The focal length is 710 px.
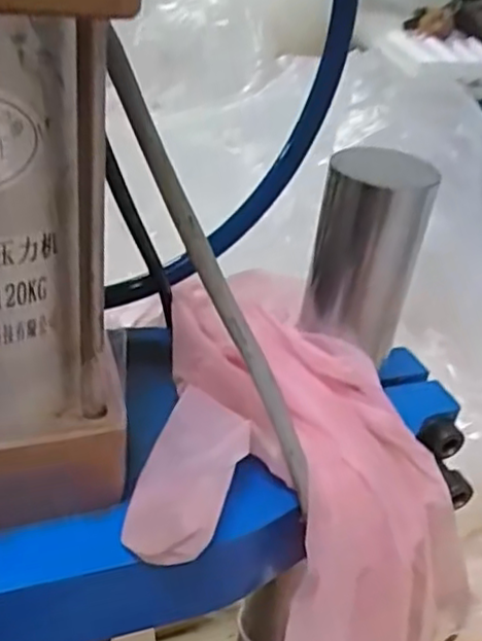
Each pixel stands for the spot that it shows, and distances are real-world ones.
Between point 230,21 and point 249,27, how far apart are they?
3.3cm

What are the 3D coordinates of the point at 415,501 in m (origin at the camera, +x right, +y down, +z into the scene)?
(0.050, 0.052, 0.201)

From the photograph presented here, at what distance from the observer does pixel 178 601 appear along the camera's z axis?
183 mm

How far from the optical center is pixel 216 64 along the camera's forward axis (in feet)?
3.628

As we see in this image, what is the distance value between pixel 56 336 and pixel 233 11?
1.062 metres

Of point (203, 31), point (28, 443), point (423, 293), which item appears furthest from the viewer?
point (203, 31)

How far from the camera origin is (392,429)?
20.4 centimetres

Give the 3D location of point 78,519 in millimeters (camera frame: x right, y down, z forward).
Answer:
(-41, 51, 179)

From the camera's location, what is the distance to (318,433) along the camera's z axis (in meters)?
0.197

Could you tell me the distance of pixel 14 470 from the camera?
0.539 ft

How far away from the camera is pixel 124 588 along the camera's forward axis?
172 millimetres

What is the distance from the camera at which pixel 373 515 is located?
0.632ft

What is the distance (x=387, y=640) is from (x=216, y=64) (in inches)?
40.12

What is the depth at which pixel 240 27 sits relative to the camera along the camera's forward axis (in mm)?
1070

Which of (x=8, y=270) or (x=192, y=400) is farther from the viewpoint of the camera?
(x=192, y=400)

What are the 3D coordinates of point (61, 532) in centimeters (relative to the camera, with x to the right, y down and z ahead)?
(-4.5, 5.4, 17.6)

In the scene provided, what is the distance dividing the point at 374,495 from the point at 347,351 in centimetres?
4.1

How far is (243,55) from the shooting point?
3.582 ft

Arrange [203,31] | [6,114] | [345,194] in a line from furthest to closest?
1. [203,31]
2. [345,194]
3. [6,114]

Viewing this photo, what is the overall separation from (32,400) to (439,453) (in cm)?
13.5

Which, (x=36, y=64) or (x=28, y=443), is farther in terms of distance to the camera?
(x=28, y=443)

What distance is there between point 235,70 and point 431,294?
2.657ft
